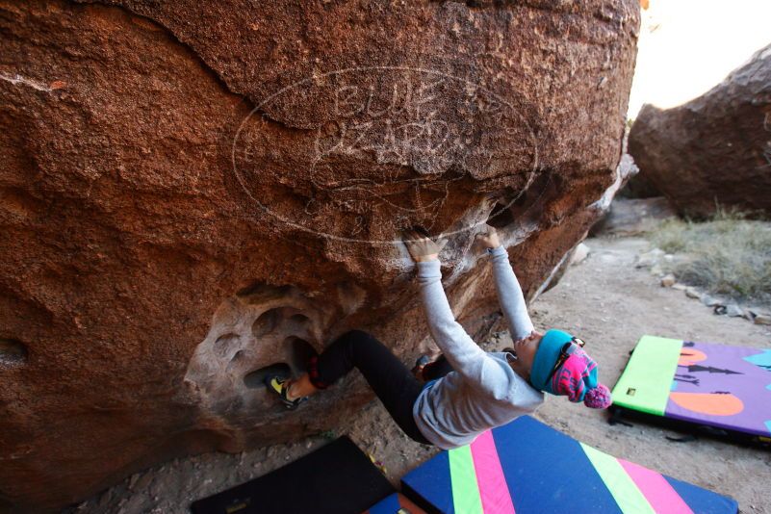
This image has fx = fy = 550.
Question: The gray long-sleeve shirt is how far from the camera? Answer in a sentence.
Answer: The z-distance from the camera to the gray long-sleeve shirt is 1.79 m.

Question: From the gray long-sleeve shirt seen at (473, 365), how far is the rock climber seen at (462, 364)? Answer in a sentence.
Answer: The estimated distance from the rock climber seen at (462, 364) to the gray long-sleeve shirt seen at (473, 365) is 0.04 m.

